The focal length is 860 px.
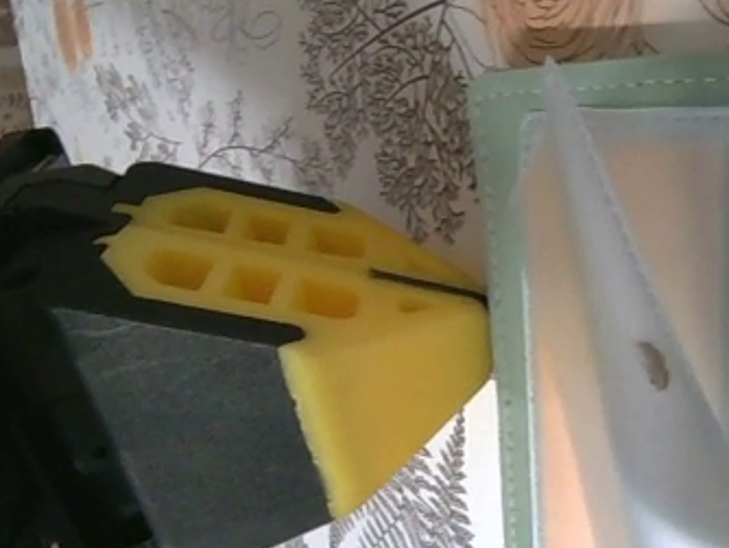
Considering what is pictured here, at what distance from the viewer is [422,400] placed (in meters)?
0.142

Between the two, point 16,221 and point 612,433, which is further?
point 16,221

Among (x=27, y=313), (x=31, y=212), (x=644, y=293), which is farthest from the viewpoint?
(x=31, y=212)

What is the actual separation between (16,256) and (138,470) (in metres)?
0.041

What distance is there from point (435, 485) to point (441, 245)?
58 mm

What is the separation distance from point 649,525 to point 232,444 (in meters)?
0.064

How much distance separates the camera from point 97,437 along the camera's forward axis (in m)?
0.141

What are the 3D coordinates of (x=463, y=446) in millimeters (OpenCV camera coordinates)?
(21, 36, 175)

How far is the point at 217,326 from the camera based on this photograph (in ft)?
0.415

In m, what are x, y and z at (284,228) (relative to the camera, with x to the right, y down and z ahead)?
(-0.014, -0.008, 0.158)

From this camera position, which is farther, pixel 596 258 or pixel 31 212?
pixel 31 212

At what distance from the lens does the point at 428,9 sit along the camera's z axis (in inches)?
6.15

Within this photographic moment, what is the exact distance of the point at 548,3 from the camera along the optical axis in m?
0.128

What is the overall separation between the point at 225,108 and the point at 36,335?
0.462ft

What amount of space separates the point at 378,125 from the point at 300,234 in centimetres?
3.8

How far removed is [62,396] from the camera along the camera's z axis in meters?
0.137

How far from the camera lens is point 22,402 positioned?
14.2cm

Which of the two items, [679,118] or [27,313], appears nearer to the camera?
[679,118]

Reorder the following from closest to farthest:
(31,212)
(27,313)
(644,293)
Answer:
(644,293) < (27,313) < (31,212)

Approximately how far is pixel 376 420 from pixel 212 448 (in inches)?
1.02

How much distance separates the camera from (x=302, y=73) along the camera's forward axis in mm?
209

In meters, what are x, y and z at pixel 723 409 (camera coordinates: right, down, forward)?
(0.048, 0.018, 0.109)

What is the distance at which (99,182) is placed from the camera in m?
0.160
